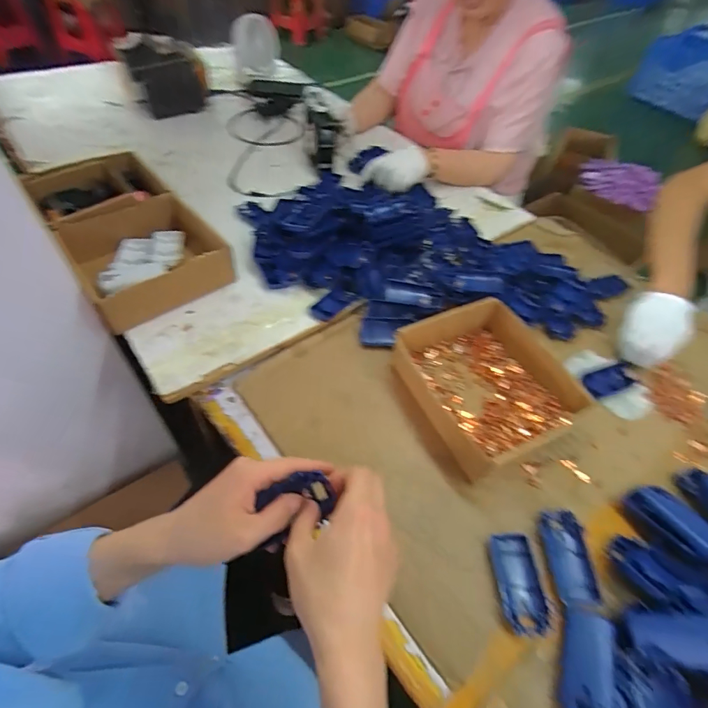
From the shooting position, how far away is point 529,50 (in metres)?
0.853

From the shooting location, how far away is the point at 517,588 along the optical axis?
441 mm

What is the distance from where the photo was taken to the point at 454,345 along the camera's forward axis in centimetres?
63.8

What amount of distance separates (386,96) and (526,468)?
1.002 metres

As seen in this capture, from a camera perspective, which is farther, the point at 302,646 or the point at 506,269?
the point at 506,269

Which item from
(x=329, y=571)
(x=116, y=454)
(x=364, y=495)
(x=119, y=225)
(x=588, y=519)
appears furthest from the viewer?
(x=116, y=454)

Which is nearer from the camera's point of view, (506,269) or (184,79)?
(506,269)

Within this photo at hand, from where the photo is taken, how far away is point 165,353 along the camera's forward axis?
0.580 meters

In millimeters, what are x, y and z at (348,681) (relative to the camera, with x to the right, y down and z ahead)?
(-4, 199, 250)

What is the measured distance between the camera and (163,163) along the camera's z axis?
33.13 inches

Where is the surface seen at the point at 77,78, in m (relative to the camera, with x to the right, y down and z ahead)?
(-0.675, -0.673, 1.006)

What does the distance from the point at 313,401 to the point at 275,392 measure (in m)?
0.056

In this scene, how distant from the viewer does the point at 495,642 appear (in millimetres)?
411

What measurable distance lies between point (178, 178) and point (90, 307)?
1.256 ft

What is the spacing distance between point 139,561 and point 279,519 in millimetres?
112

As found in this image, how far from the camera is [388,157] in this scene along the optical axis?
84.4 cm

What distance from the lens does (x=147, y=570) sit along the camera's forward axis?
13.11 inches

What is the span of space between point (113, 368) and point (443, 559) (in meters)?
0.561

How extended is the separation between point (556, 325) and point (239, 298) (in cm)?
52.9

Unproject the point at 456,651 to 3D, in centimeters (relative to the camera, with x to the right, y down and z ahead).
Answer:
(10.2, 29.4, 40.6)

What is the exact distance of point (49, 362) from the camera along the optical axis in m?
0.594

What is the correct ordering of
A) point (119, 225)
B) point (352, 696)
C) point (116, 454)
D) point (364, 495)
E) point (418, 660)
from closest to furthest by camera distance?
point (352, 696) → point (364, 495) → point (418, 660) → point (119, 225) → point (116, 454)

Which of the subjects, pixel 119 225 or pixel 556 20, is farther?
pixel 556 20
